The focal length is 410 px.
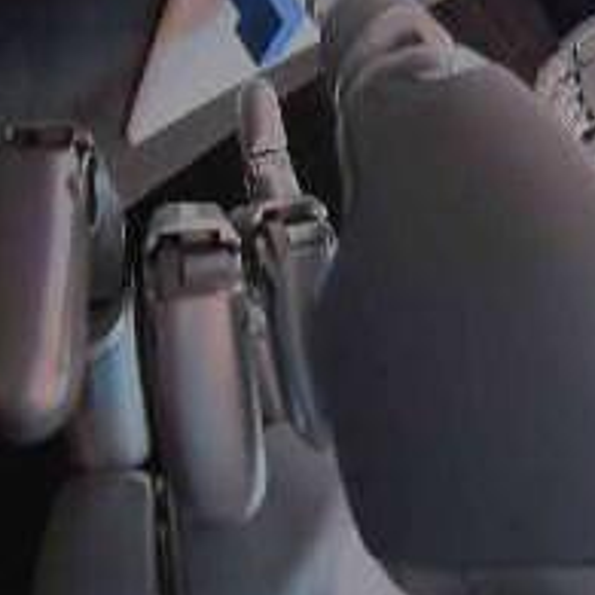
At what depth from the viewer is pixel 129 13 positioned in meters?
0.113

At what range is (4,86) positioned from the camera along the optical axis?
9.9cm

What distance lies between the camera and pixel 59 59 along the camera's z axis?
10.8cm

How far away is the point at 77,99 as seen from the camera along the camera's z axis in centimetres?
13.0

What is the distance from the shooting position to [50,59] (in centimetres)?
10.4

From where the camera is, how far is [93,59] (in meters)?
0.119

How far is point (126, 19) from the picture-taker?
11.4 centimetres
